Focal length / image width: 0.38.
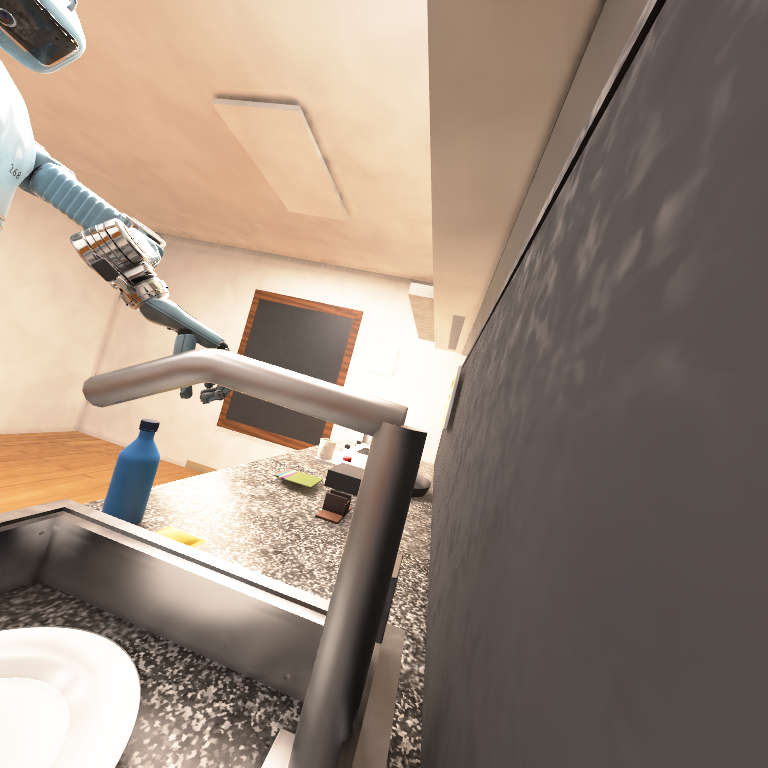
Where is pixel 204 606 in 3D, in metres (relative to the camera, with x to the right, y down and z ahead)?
(-0.230, 0.285, 0.408)

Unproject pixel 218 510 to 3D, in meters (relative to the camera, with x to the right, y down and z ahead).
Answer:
(-0.416, 0.318, 0.800)

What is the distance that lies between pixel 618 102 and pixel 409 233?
247.5 cm

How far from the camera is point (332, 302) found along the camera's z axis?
3485mm

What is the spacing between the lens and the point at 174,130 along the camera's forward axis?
6.626ft

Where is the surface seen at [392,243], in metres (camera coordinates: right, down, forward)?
(0.073, -1.203, 2.727)

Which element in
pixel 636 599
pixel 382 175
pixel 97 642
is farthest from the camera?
pixel 382 175

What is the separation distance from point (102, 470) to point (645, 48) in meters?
4.046

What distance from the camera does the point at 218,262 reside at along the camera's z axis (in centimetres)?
376.9

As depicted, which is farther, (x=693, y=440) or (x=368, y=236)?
(x=368, y=236)

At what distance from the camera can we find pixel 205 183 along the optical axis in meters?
2.545

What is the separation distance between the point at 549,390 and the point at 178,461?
425.0 cm

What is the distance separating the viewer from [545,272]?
0.327 m

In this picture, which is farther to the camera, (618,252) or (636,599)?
(618,252)

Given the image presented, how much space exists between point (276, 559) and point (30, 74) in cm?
309.1

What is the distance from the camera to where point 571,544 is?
0.144 metres

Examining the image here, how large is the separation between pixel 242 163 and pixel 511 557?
2750 millimetres

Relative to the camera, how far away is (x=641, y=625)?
94 millimetres

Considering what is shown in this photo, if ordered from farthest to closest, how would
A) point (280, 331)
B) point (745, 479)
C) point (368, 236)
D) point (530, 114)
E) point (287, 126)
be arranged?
1. point (280, 331)
2. point (368, 236)
3. point (287, 126)
4. point (530, 114)
5. point (745, 479)

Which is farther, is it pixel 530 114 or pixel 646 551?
pixel 530 114

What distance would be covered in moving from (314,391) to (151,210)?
4271mm

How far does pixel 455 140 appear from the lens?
0.603m

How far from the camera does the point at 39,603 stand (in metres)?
0.416
